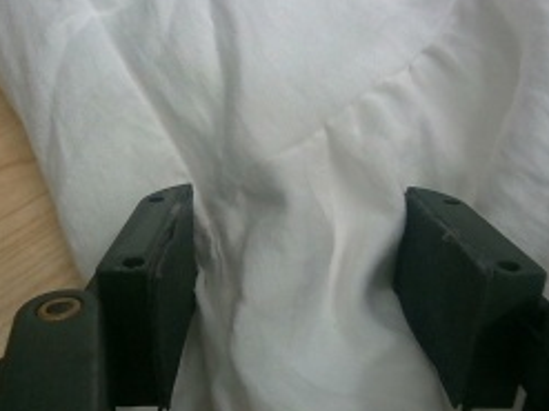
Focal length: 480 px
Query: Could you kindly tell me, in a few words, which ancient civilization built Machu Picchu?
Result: The Inca civilization
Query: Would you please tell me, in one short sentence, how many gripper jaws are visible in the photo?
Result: There are two gripper jaws visible.
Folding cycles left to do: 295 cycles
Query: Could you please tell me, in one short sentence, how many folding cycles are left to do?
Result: There are 295 folding cycles left to do.
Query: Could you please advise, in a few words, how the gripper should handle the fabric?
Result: Pinch a fold gently, lift slowly
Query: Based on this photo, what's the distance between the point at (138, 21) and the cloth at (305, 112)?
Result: My estimate is 5.5cm.
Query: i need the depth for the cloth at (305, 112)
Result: Roughly 12.0cm from the viewpoint.
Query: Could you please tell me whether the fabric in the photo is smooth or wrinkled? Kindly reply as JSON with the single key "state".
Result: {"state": "wrinkled"}
